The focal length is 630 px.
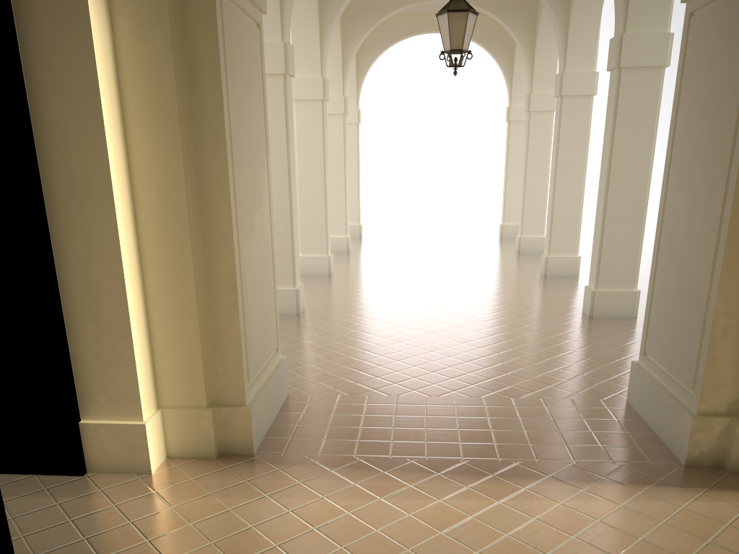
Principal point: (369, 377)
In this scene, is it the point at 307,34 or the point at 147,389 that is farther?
the point at 307,34

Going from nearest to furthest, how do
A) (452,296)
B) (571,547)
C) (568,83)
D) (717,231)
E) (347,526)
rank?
(571,547)
(347,526)
(717,231)
(452,296)
(568,83)

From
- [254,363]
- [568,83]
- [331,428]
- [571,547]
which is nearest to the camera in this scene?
[571,547]

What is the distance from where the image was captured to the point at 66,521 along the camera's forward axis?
4.33 metres

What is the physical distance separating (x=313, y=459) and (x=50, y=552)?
6.64ft

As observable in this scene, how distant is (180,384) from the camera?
5103 mm

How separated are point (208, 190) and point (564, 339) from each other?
18.6 ft

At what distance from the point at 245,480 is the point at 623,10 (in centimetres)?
823

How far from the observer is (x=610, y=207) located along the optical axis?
943 cm

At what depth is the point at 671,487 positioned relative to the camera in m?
4.71

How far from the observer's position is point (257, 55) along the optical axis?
213 inches

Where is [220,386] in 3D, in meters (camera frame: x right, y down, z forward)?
(-1.22, 0.07, 5.19)

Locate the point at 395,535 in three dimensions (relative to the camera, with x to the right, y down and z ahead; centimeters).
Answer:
(17, 103, 414)

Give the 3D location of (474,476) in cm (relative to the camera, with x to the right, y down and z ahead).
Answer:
(82, 77, 491)

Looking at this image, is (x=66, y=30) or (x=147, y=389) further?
(x=147, y=389)

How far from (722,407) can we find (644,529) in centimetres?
143

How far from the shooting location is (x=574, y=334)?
8971mm

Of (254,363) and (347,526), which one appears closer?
(347,526)

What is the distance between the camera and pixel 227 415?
522 centimetres

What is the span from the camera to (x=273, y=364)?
20.4 ft

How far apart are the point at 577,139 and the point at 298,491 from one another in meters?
10.8

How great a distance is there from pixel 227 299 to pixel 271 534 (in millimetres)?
1883

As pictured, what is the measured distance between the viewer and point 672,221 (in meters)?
5.49
